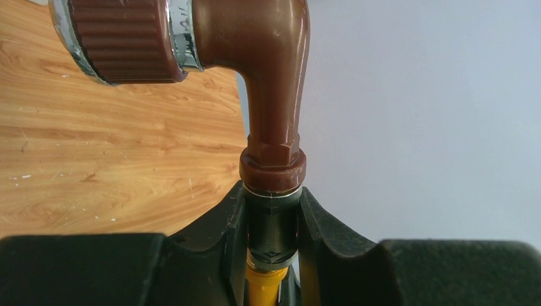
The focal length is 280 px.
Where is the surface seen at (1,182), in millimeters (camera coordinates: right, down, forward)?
(-299, 33, 308)

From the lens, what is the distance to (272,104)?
0.095 metres

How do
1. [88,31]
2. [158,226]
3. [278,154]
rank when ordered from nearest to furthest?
[88,31] → [278,154] → [158,226]

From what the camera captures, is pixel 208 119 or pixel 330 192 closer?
pixel 208 119

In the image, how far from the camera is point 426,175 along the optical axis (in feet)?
2.442

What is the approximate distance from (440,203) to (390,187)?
0.132 m

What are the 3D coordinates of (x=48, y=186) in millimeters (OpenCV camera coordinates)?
(-280, 42, 348)

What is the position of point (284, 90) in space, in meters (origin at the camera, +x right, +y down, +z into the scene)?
(0.005, -0.021, 0.093)

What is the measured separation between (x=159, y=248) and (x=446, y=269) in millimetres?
36

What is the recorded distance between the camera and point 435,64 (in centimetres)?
73.8

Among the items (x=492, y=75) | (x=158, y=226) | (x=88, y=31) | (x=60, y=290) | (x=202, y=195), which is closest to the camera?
(x=60, y=290)

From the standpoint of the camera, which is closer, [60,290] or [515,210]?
[60,290]

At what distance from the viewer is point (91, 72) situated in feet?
0.278

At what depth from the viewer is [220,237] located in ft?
0.254

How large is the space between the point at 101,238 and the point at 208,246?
1.40 inches

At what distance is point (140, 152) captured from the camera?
1.607 ft

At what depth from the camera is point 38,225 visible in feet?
1.086

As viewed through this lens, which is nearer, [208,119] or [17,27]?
[17,27]

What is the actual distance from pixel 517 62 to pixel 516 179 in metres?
0.289

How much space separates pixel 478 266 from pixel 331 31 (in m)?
0.920

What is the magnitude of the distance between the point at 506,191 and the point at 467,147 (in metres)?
0.138

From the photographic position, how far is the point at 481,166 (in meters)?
0.693

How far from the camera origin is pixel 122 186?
1.453ft
